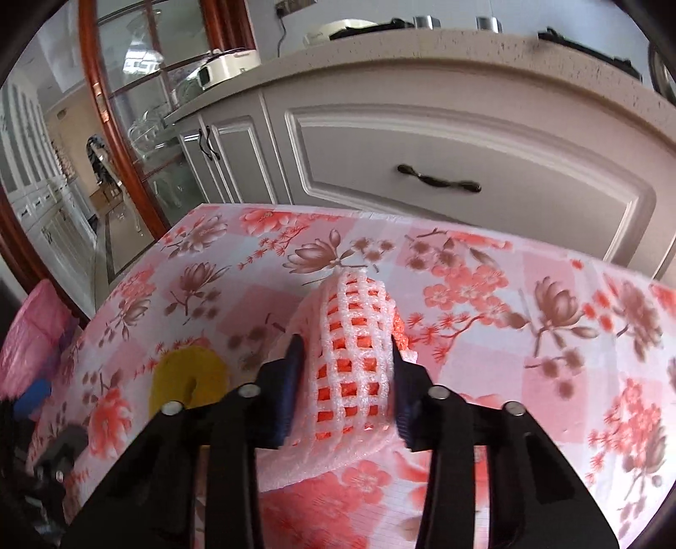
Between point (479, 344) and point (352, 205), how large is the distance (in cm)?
38.4

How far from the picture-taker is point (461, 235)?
227 mm

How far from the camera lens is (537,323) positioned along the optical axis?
148 mm

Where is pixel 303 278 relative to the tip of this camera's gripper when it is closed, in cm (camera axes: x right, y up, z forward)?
(-3.2, 3.6, 8.9)

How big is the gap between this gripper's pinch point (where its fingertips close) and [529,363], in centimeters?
12.3

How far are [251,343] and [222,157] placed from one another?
75.7cm

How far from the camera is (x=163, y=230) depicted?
1113 mm

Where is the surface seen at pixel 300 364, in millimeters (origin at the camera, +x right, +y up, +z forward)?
(-16, -34, 98)

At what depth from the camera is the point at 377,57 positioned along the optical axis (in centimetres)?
22.9

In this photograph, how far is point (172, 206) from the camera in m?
2.020

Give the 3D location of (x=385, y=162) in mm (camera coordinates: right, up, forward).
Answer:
(69, 180, 374)

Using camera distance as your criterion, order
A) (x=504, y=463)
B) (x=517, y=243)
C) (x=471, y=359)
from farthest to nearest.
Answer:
(x=517, y=243) → (x=471, y=359) → (x=504, y=463)

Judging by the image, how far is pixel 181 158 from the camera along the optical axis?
106.8cm

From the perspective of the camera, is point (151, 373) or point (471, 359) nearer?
point (471, 359)

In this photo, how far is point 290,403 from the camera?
8.0 cm

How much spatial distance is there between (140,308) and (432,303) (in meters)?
0.298

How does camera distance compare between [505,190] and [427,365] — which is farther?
[505,190]

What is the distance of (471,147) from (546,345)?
24.9 cm

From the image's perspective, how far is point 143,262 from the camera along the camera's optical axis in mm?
298

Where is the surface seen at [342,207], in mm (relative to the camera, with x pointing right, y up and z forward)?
(2, 141, 506)

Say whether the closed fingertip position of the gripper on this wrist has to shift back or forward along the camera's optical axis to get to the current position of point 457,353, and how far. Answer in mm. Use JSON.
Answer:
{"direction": "forward", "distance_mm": 20}

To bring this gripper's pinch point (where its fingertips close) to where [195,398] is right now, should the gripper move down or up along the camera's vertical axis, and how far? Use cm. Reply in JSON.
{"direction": "down", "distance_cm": 3.2}

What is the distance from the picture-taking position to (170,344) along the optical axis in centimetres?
18.9

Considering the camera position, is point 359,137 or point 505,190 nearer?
point 505,190

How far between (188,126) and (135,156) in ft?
1.408

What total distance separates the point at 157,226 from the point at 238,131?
0.853 metres

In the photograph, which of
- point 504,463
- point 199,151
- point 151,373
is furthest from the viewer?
point 199,151
